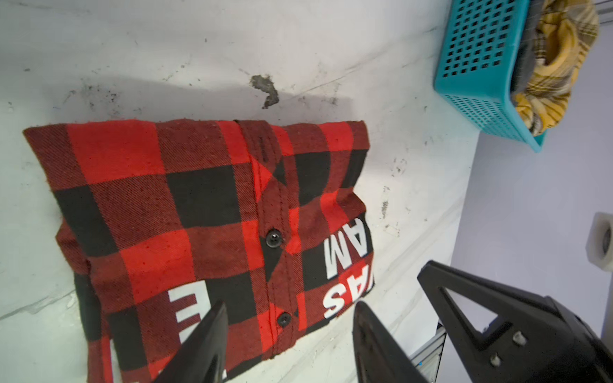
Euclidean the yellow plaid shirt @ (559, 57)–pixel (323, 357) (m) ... 0.571
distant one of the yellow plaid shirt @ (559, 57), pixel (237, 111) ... yellow plaid shirt @ (559, 57)
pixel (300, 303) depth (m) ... 0.210
